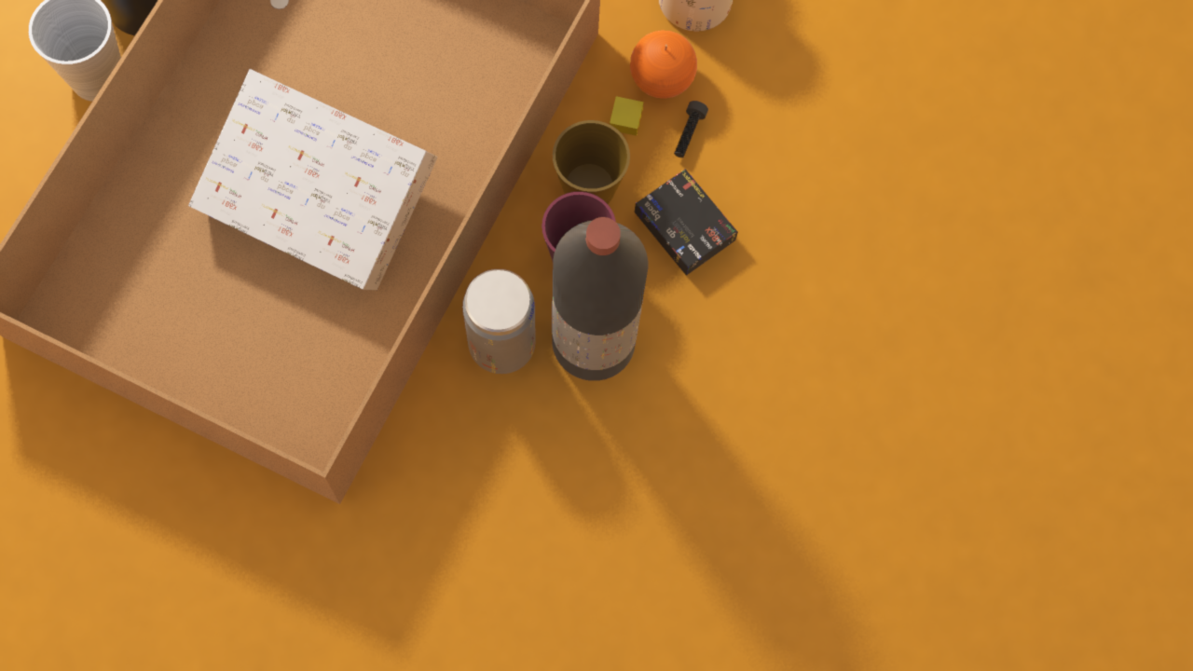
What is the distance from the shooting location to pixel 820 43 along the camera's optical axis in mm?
1871

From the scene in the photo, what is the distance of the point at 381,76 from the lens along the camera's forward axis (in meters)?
1.839

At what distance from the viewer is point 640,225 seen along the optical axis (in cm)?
179.6

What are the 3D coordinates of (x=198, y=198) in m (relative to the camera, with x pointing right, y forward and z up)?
(-0.414, 1.729, 0.142)

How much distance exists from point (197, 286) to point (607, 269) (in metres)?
0.509

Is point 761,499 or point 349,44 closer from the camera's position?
point 761,499

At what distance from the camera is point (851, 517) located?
1.704 metres

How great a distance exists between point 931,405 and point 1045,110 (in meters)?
0.373

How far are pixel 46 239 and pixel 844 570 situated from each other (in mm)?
889

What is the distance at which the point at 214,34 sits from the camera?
6.066 ft

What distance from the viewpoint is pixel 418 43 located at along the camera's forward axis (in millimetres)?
1853

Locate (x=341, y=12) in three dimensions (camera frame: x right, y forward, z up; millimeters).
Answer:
(-285, 1862, 361)

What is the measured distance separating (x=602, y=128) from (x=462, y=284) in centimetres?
22.2

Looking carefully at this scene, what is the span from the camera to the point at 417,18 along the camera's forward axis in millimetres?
1862

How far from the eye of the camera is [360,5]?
1865 mm

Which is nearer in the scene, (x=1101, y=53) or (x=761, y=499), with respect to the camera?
(x=761, y=499)

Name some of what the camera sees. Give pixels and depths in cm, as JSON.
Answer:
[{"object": "box", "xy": [312, 181], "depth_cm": 171.3}]

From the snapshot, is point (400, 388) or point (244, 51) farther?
point (244, 51)
